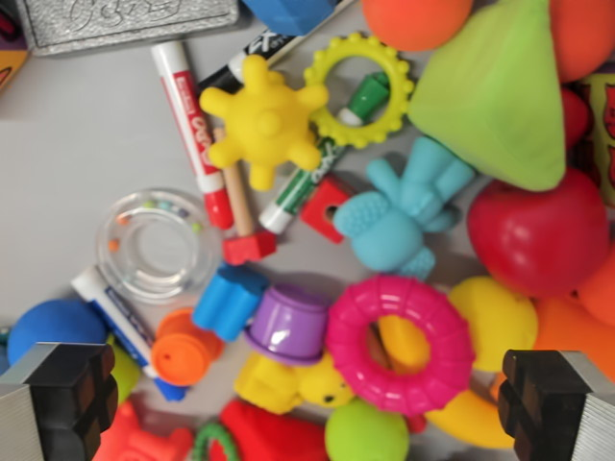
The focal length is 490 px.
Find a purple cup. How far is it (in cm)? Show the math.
Pixel: (286, 330)
Edges: (276, 361), (304, 291)
Size in pixels = sqrt((304 - 276)^2 + (361 - 291)^2) = 75 px
True size ≈ 5.2 cm
Depth = focal length * true size / size in pixels = 490 * 5.2 / 75 = 34.0 cm
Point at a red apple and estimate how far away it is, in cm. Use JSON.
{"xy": [541, 242], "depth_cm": 27.2}
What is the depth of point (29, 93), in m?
0.32
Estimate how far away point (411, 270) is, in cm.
31.3
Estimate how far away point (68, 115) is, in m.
0.32
